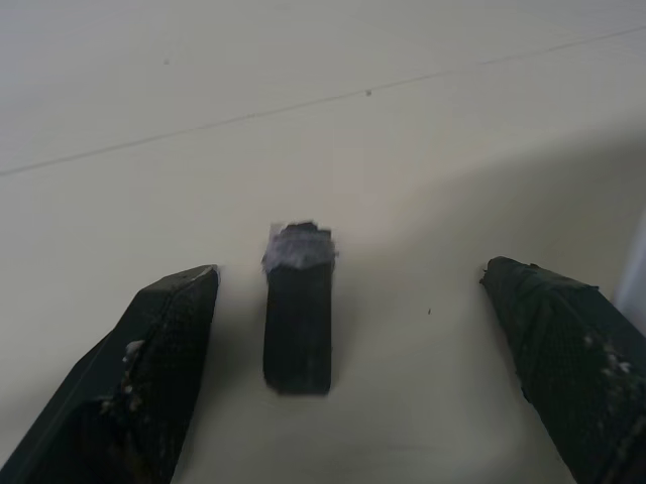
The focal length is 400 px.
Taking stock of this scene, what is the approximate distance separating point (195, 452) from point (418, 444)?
47mm

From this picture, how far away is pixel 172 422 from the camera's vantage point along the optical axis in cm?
7.0

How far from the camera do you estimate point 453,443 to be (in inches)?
3.31

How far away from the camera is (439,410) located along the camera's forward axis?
8.8 centimetres

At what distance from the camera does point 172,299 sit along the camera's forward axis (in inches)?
2.87

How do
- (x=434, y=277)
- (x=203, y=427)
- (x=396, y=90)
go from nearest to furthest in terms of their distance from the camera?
1. (x=203, y=427)
2. (x=434, y=277)
3. (x=396, y=90)

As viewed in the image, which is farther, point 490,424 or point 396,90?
point 396,90

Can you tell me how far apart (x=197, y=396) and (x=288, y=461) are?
0.078 ft

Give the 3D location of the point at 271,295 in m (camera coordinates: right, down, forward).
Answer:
(-0.012, 0.012, 0.094)

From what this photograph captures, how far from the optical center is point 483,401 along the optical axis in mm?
89

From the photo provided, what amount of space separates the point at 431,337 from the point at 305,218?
4.9 centimetres

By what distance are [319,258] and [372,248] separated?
0.023m

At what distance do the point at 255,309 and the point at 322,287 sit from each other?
2.0cm

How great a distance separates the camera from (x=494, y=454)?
0.083 meters

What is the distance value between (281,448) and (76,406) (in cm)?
4.3

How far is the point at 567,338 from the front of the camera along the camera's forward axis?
0.067 meters

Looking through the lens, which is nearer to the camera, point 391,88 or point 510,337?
point 510,337

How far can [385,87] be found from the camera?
0.160 metres

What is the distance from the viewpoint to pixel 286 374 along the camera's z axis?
0.286 feet

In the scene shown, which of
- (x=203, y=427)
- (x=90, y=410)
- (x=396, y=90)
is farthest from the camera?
(x=396, y=90)

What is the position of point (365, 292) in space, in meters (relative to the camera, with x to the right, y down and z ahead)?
(0.011, 0.013, 0.105)

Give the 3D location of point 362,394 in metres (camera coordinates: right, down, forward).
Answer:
(0.009, 0.034, 0.090)
